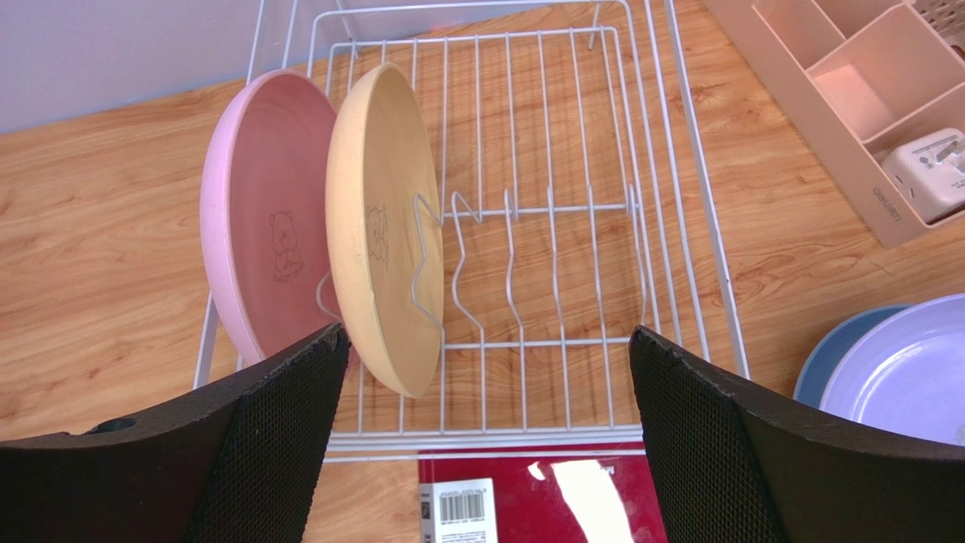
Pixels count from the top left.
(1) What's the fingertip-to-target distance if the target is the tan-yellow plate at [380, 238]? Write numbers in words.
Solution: seven inches
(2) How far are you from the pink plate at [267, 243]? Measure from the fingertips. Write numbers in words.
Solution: eight inches
